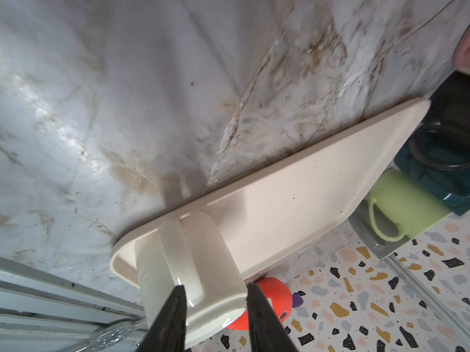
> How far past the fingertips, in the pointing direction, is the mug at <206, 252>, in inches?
2
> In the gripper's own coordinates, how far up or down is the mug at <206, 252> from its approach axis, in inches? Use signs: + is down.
1
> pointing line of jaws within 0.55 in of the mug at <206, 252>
no
